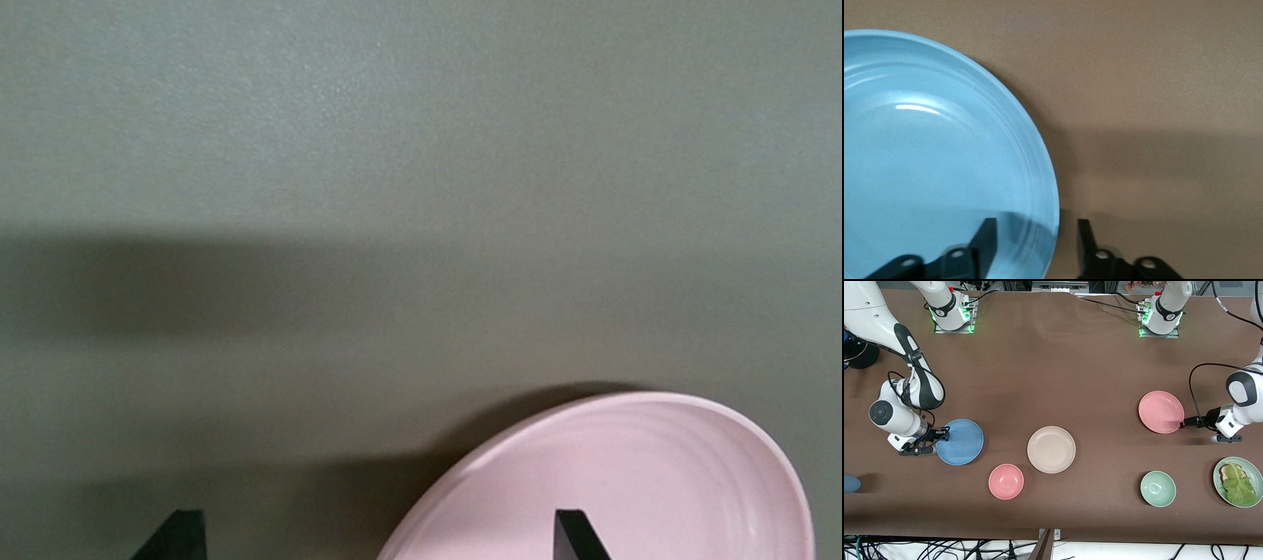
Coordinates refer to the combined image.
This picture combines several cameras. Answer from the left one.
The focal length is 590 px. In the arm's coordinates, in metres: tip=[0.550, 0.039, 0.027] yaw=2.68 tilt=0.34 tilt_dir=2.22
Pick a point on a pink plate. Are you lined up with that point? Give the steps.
Pink plate: at (643, 522)
Where the gripper would land: (355, 464)
Offset right in the image ~ 0.114 m
Offset up in the image ~ -0.045 m
Image right, in the arm's axes = (cos(yaw), sin(yaw)) = (cos(2.68), sin(2.68)) = (-0.895, 0.445)
Image up, in the arm's axes = (-sin(yaw), cos(yaw)) = (-0.445, -0.895)
Move = offset right * image right + offset up * image up = 0.114 * (-0.895, 0.445) + (-0.045) * (-0.445, -0.895) = (-0.082, 0.091) m
New position = tip + move = (0.550, 0.039) + (-0.082, 0.091) = (0.468, 0.130) m
Distance to move = sqrt((-0.082)**2 + 0.091**2) = 0.122 m
Lined up (within 0.02 m)? 0.122 >= 0.02, so no
